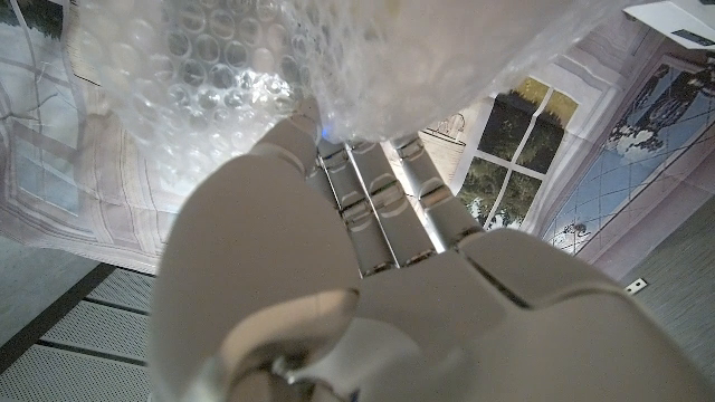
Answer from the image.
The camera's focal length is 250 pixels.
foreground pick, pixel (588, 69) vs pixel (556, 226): pixel (588, 69)
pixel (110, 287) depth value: 1.218 m
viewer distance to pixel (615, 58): 0.403 m
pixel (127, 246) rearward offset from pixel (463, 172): 0.144 m
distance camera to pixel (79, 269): 1.161 m
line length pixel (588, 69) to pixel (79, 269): 1.880 m
